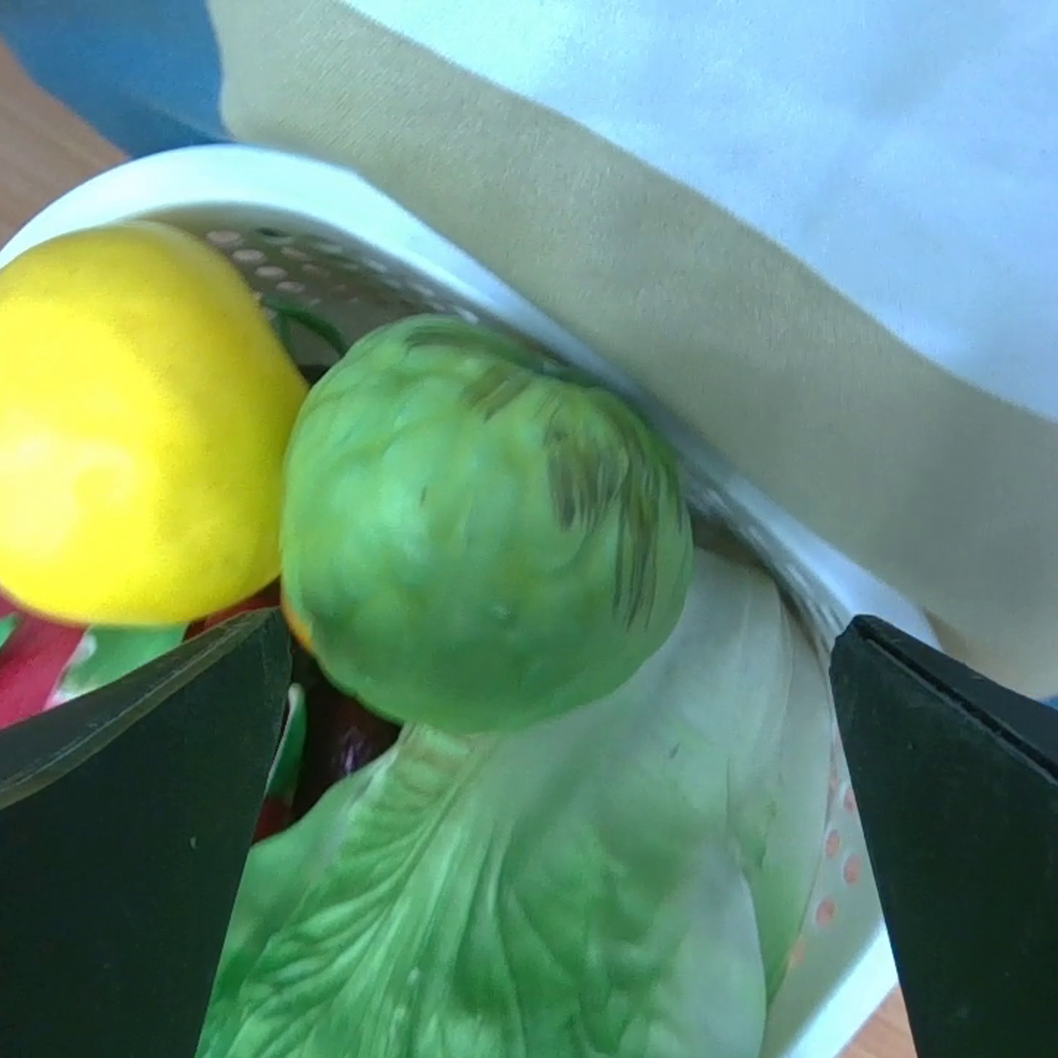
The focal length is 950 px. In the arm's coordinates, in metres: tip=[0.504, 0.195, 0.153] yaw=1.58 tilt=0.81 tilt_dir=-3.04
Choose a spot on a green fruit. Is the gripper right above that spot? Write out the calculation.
Green fruit: at (487, 517)
Spot straight below the gripper: (552, 635)
Gap right in the image ≈ -0.008 m
Gap up in the image ≈ 0.019 m
Image right, in the arm's axes = (cos(yaw), sin(yaw)) = (cos(1.58), sin(1.58)) = (-0.009, 1.000)
Image up, in the arm's axes = (-sin(yaw), cos(yaw)) = (-1.000, -0.009)
Move = gap right × image right + gap up × image up = -0.008 × (-0.009, 1.000) + 0.019 × (-1.000, -0.009) = (-0.019, -0.008) m
Target = tip + move = (0.504, 0.195) + (-0.019, -0.008) = (0.485, 0.187) m
Length of the move = √((-0.019)² + (-0.008)²) = 0.021 m
Lined up (within 0.02 m)? 0.021 ≥ 0.02, so no
